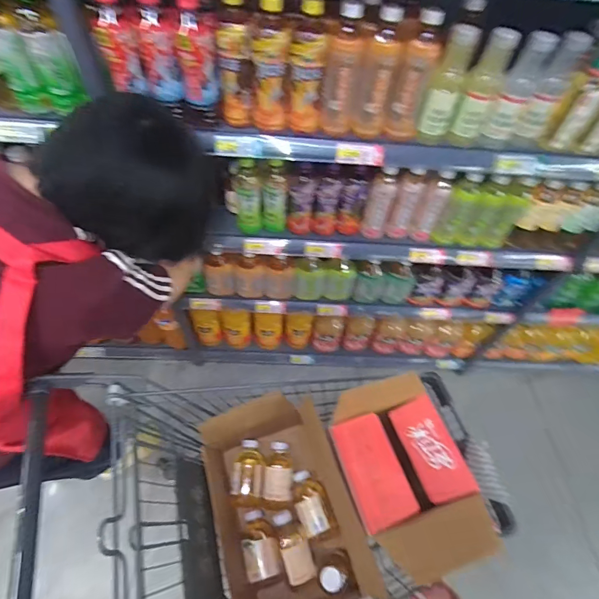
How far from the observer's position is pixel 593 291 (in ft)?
3.868

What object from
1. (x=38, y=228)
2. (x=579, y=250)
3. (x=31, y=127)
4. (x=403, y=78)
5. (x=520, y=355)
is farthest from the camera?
(x=520, y=355)

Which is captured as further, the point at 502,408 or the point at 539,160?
the point at 502,408

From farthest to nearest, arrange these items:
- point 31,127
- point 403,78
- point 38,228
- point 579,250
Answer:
point 579,250 → point 31,127 → point 403,78 → point 38,228

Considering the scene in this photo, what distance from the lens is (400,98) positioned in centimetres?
70.6

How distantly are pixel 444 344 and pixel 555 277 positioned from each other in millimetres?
452

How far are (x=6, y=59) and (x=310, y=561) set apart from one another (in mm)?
1159

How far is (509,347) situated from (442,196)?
0.901m

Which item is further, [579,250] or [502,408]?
[502,408]

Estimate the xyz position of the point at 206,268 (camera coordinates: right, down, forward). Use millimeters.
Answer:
(-288, -96, 1134)

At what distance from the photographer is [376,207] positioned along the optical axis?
932 mm

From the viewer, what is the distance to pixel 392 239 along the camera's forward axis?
40.29 inches

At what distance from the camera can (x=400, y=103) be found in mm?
712

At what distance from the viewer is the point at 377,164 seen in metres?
0.783

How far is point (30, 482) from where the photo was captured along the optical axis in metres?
0.508

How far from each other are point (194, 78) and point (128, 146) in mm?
255

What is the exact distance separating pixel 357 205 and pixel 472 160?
28.2 cm

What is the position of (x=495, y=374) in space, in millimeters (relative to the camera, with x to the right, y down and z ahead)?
(872, 332, 1626)

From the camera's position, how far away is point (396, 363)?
1547mm

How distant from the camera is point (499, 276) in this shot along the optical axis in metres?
1.159

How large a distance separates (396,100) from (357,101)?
77 millimetres

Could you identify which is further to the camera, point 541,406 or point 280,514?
point 541,406

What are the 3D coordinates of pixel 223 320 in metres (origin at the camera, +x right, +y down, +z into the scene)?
(-0.296, 0.082, 1.419)
